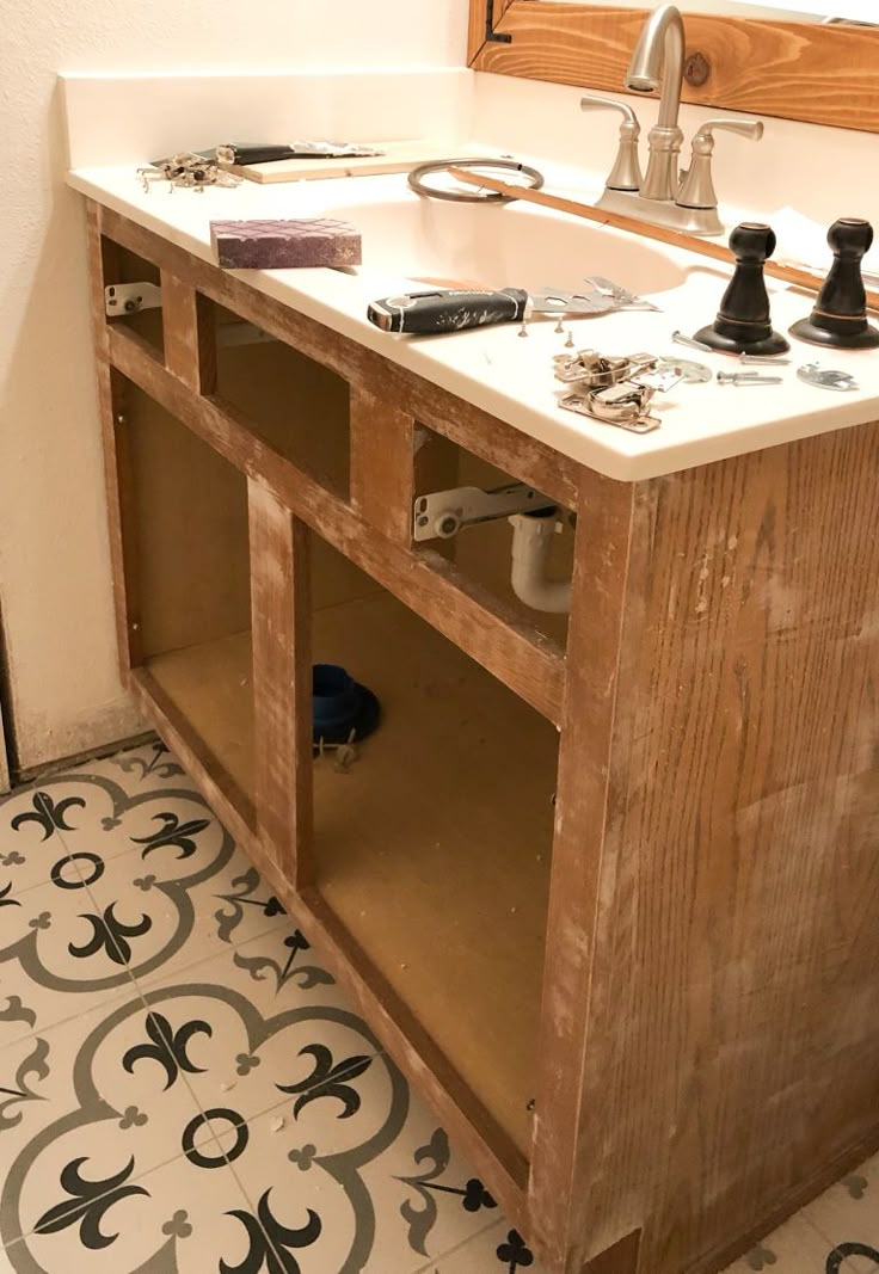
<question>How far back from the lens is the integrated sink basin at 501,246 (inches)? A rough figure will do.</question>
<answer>78in.</answer>
